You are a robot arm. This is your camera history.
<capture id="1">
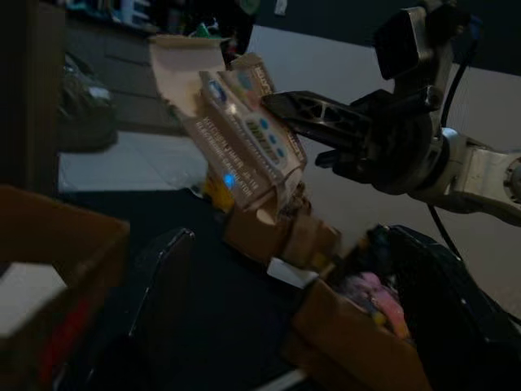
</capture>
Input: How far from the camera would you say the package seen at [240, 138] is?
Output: 19.1 centimeters.
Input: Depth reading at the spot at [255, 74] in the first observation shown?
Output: 21.0 centimeters.
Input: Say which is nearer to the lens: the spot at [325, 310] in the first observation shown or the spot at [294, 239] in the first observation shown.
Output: The spot at [325, 310] in the first observation shown.
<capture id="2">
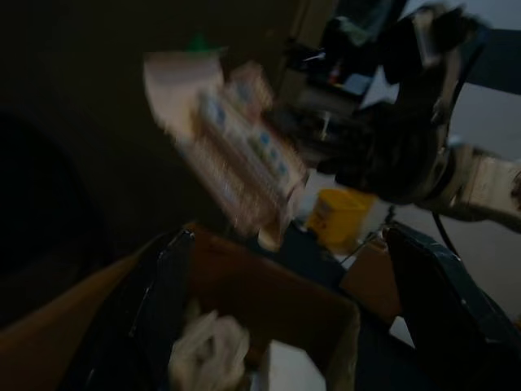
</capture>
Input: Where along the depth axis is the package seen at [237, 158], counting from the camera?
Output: 20.7 centimeters.
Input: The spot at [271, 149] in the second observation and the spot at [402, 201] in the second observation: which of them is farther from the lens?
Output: The spot at [402, 201] in the second observation.
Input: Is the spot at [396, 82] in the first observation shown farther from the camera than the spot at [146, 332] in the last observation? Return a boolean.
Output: True
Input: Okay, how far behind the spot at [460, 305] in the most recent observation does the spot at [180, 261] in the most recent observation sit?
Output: 2.7 centimeters.
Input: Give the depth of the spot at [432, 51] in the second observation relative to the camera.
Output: 22.9 centimeters.
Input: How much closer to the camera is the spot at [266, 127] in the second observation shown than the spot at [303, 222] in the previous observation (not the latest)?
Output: 90.6 centimeters.
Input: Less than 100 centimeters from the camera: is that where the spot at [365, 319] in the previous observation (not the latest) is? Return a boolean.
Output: True
